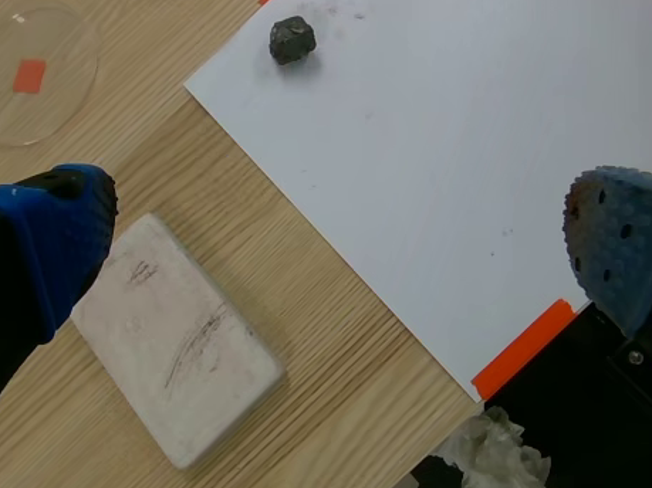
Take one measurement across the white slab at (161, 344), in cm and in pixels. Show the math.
True span ≈ 6.3 cm
Endpoints: (116, 383), (222, 293)
Apparent span = √((222 − 116)² + (383 − 293)²) = 139 px
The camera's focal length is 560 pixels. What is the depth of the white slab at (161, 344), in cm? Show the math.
Depth = focal length × true span / apparent span = 560 × 6.3 / 139 = 25.4 cm
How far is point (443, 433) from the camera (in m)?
0.223
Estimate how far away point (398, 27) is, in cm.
27.6
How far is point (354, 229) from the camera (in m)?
0.254
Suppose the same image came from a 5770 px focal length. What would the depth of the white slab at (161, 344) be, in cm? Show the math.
Depth = focal length × true span / apparent span = 5770 × 6.3 / 139 = 261.5 cm
